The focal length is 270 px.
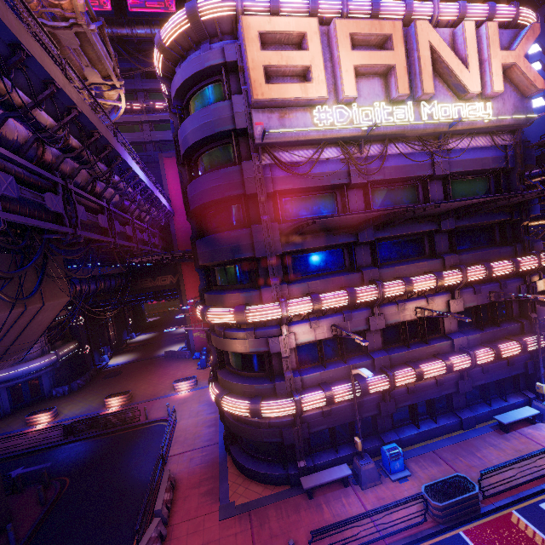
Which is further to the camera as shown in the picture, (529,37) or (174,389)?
(174,389)

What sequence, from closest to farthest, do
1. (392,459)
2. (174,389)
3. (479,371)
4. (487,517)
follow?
(487,517) < (392,459) < (479,371) < (174,389)

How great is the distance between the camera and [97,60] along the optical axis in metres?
15.7

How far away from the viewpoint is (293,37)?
11.7 meters

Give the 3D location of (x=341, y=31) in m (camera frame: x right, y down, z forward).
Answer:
(2.98, -10.46, 11.85)

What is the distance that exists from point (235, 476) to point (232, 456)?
3.38 feet

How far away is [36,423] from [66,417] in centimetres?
240

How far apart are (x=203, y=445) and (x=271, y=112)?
64.9 feet

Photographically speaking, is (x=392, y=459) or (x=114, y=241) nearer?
(x=392, y=459)

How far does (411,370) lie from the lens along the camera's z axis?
14.2m

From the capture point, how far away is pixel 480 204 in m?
13.8

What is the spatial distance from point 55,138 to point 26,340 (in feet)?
39.9

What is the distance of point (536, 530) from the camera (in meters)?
10.4

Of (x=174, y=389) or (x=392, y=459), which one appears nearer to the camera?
(x=392, y=459)

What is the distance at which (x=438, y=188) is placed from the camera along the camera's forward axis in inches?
612

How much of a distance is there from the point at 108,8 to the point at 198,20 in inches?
1404

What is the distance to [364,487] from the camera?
1297 centimetres

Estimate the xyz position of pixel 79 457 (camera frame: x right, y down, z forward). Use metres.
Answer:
(-13.34, 12.81, 18.84)

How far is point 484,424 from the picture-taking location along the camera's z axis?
16016 millimetres

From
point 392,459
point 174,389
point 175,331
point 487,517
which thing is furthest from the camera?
point 175,331

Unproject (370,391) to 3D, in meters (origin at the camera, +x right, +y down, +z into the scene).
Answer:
(4.90, 5.97, 13.70)

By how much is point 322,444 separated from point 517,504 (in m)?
8.32

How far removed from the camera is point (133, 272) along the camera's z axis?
118 ft
